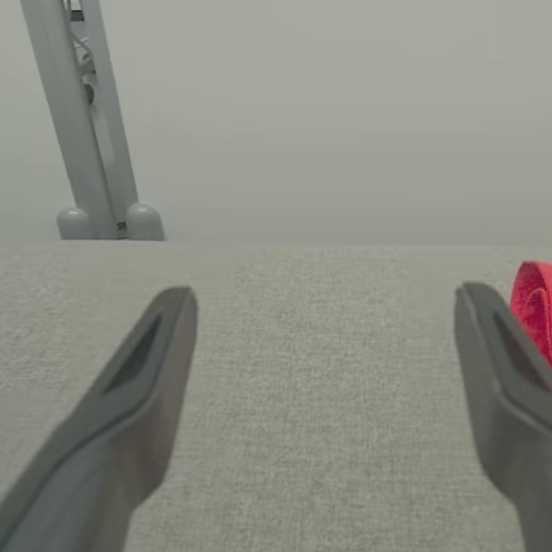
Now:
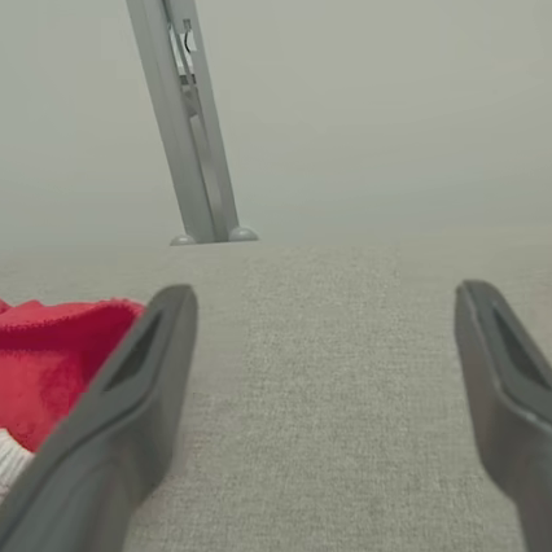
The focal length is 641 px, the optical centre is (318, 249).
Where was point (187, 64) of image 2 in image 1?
[73, 0]
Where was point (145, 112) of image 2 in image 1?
[25, 60]
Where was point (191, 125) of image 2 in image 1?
[81, 79]
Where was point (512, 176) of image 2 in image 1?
[446, 167]
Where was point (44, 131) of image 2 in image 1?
out of view
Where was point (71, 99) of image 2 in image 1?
out of view
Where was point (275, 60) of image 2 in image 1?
[181, 11]
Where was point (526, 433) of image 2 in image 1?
on the gripper
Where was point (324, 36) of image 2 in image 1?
out of view
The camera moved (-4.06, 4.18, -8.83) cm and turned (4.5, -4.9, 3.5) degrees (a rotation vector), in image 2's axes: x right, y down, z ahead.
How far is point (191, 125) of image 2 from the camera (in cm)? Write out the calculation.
Same point in image 1: (81, 79)
Lens distortion: small
Corrected for the turn = (81, 79) rotated by (-4.5, 4.9, -3.5) degrees = (137, 148)
Shift in x = 137 - 191 = -54 px
Pixels from centre = 137 - 318 = -181 px
Depth = (focal length * move right - pixels from centre * move ahead) / shift = (641 * (-4.06) - (-181) * (-8.83)) / (-54) = (-2602.46 - 1598.23) / (-54) = -4200.69 / (-54) = 77.8 cm
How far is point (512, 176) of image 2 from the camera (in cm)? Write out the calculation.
Same point in image 1: (446, 167)
Lens distortion: small
Corrected for the turn = (446, 167) rotated by (-4.5, 4.9, -3.5) degrees = (499, 207)
Shift in y = 207 - 176 = 31 px
Pixels from centre = 207 - 249 = -42 px
Depth = (focal length * move down - pixels from centre * move ahead) / shift = (641 * 4.18 - (-42) * (-8.83)) / 31 = (2679.38 - 370.86) / 31 = 2308.52 / 31 = 74.5 cm
